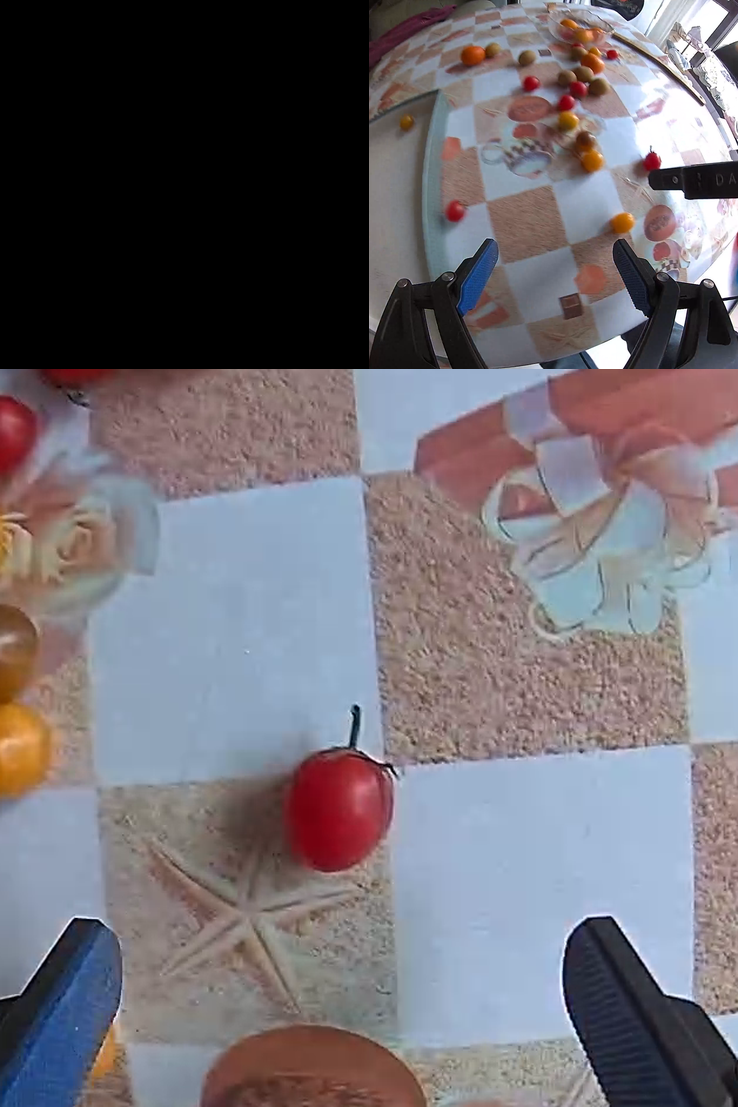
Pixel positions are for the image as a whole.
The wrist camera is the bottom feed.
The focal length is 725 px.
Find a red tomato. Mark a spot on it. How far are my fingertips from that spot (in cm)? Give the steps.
Where the fingertips would meet: pixel (346, 942), depth ≈ 12.9 cm
Red tomato: pixel (337, 809), depth ≈ 13.2 cm
Forward = object depth − fingertip depth = 13.2 − 12.9 = 0.3 cm
Right of the fingertips ≈ -0.2 cm
Down from the fingertips ≈ -2.5 cm
Straight-line distance = √(forward² + right² + down²) = √(0.3² + (-0.2)² + (-2.5)²) = 2.5 cm
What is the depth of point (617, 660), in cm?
14.3
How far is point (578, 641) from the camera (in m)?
0.144
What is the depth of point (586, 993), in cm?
10.3
